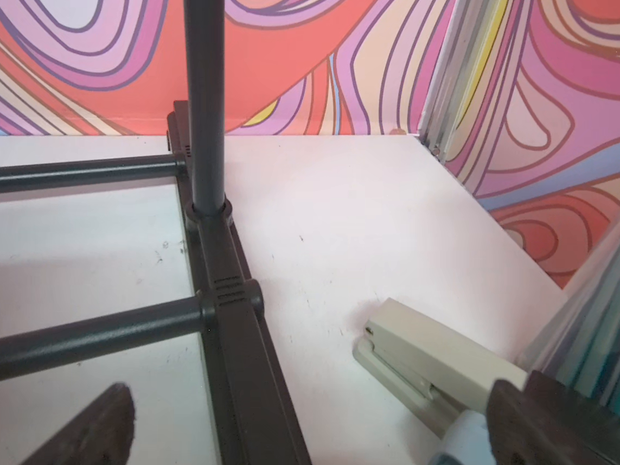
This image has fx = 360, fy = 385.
The beige stapler @ (429, 353) lies to the gripper's right.
The forward distance from the fingertips along the approach axis to the beige stapler @ (429, 353) is 7.5 cm.
